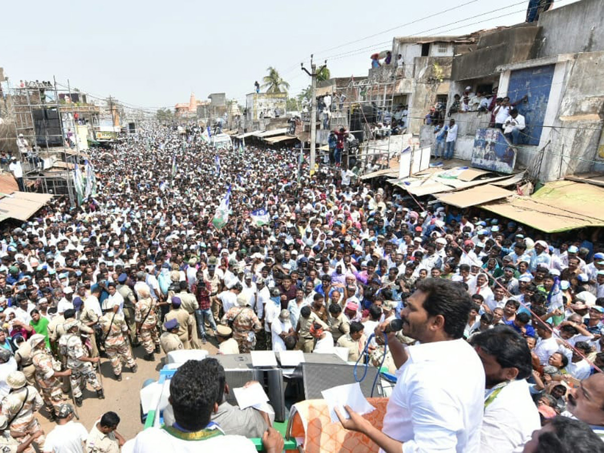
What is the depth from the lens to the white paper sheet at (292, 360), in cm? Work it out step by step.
Opposite edges: (278, 359), (304, 358)
Real size parallel to the image plane ≈ 19.3 cm
Size in pixels = sqrt((304 - 278)^2 + (359 - 358)^2) = 26 px
Focal length ≈ 380 px
Distance from the camera = focal length * real size / size in pixels = 380 * 19.3 / 26 = 282.1 cm
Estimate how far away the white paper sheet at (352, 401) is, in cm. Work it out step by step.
Opposite edges: (331, 420), (374, 407)
Real size parallel to the image plane ≈ 21.7 cm
Size in pixels = sqrt((374 - 331)^2 + (420 - 407)^2) = 45 px
Distance from the camera = focal length * real size / size in pixels = 380 * 21.7 / 45 = 183.2 cm
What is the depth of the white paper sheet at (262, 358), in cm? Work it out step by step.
Opposite edges: (251, 359), (276, 359)
Real size parallel to the image plane ≈ 18.4 cm
Size in pixels = 276 - 251 = 25 px
Distance from the camera = focal length * real size / size in pixels = 380 * 18.4 / 25 = 279.7 cm
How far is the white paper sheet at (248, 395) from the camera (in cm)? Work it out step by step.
Opposite edges: (236, 401), (265, 393)
Real size parallel to the image plane ≈ 18.2 cm
Size in pixels = sqrt((265 - 236)^2 + (401 - 393)^2) = 30 px
Distance from the camera = focal length * real size / size in pixels = 380 * 18.2 / 30 = 230.5 cm
